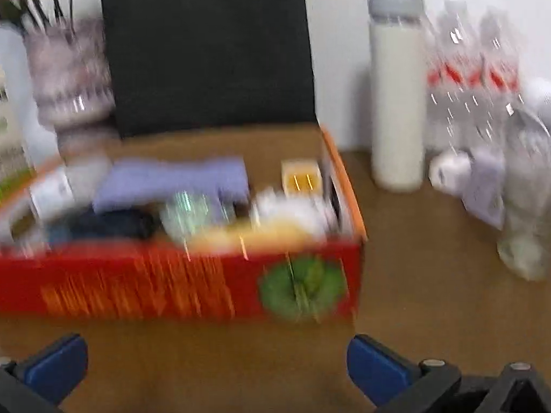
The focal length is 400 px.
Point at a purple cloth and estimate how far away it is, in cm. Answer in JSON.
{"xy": [135, 181], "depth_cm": 37.1}
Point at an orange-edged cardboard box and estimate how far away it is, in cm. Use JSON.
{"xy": [153, 278], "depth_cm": 26.2}
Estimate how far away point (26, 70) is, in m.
0.605
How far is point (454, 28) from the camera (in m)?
0.410
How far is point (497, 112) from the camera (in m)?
0.432
